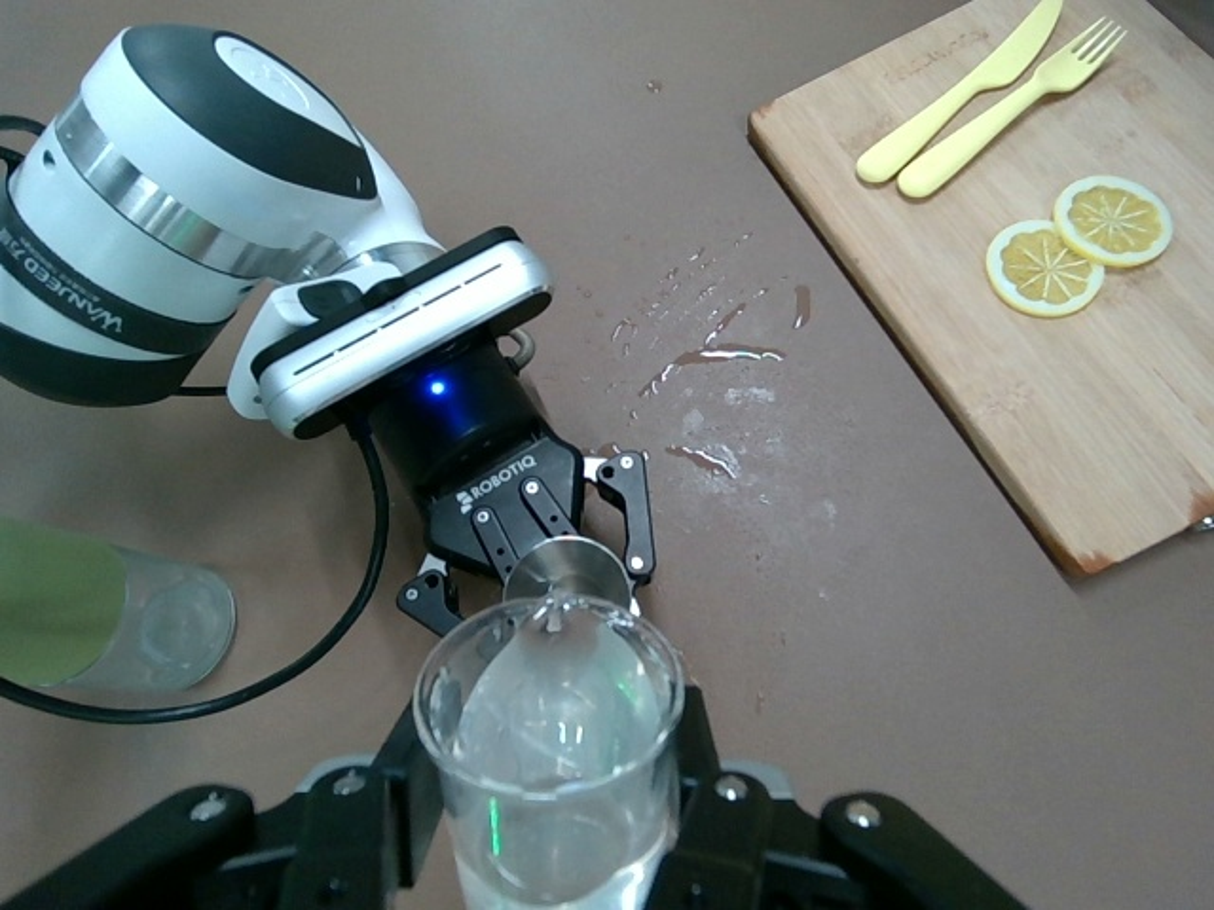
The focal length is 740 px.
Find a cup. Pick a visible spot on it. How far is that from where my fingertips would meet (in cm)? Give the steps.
Where the fingertips would meet: at (562, 726), depth ≈ 16.4 cm
Cup: at (551, 749), depth ≈ 15.0 cm
Forward = object depth - fingertip depth = 15.0 - 16.4 = -1.4 cm
Right of the fingertips ≈ -0.2 cm
Down from the fingertips ≈ 0.0 cm
Straight-line distance = √(forward² + right² + down²) = √((-1.4)² + (-0.2)² + 0.0²) = 1.4 cm
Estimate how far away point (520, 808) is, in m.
0.127
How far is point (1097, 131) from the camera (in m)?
0.417
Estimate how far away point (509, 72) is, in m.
0.531
